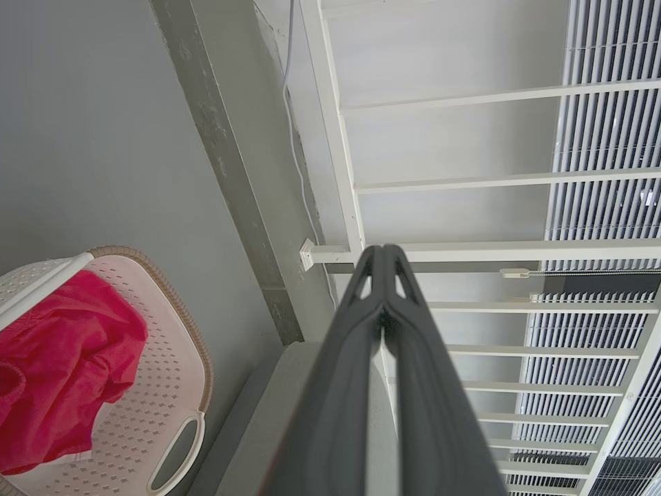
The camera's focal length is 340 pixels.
Which object, the point at (153, 387) or the point at (541, 421), has more distance to the camera? Reply in plain English.
Answer:
When the point at (153, 387) and the point at (541, 421) are compared by camera distance, the farther is the point at (541, 421).
For this image, determine the depth of the point at (639, 445). Reply in plain English.
Answer:
Looking through the camera, the point at (639, 445) is about 1.151 meters away.
What's the 3D distance the point at (153, 387) to the point at (639, 445)? Reply in plain English.
Answer:
The segment joining the point at (153, 387) and the point at (639, 445) has a length of 1.683 meters.
depth of the point at (129, 376)
Reply in plain English.
Answer:
Measured from the camera, the point at (129, 376) is 0.450 meters away.
